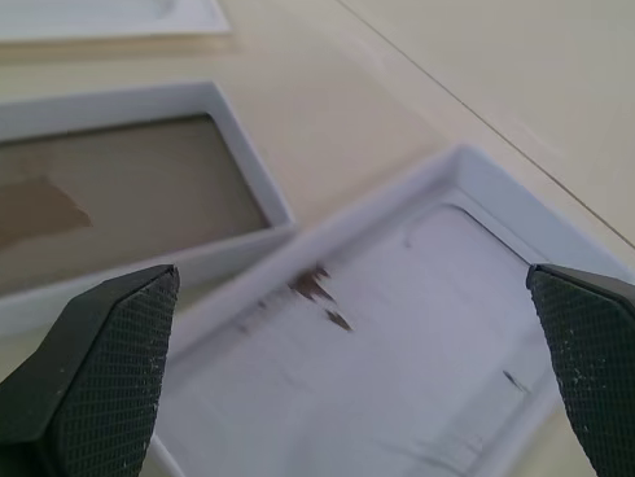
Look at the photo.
Determine whether point 481,252 is positioned at a distance of less than 38 centimetres from the camera. Answer: Yes.
Which one's further back, point 337,310 or point 630,402? Answer: Looks like point 337,310.
What is the true 3D distance from point 481,252 to point 20,453 (centimeters)? Answer: It comes to 21.2 centimetres.
